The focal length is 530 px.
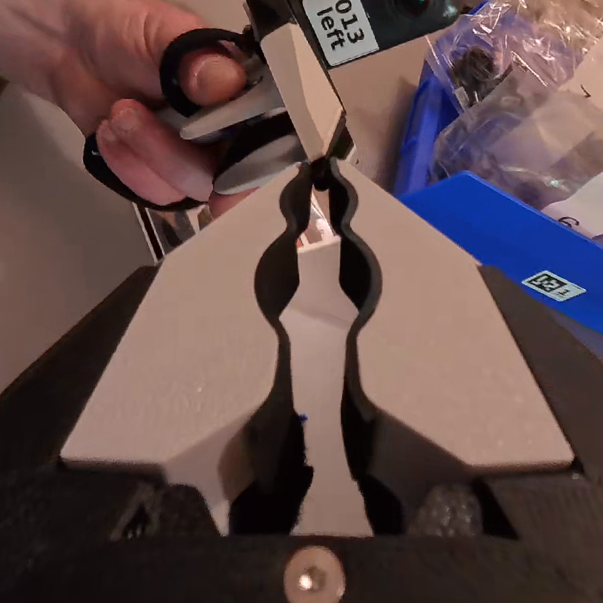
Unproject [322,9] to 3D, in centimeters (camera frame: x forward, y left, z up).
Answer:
(26.0, -1.2, 15.9)

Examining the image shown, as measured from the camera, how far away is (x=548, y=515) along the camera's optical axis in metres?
0.062

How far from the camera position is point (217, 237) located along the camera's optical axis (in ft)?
0.334

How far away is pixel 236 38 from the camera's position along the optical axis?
198mm

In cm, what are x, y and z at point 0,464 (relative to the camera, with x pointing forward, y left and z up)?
(6.8, 3.5, -1.8)

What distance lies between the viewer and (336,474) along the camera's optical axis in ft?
1.122

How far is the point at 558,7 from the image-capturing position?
0.388 metres

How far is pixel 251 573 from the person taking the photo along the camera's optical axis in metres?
0.055

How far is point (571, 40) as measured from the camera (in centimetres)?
40.1

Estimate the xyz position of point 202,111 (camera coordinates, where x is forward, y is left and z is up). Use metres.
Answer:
(0.199, 0.038, 0.077)

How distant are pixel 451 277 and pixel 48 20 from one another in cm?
26.4

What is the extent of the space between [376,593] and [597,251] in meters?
0.368

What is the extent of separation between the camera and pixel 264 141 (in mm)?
216

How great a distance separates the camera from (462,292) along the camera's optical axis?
0.293ft
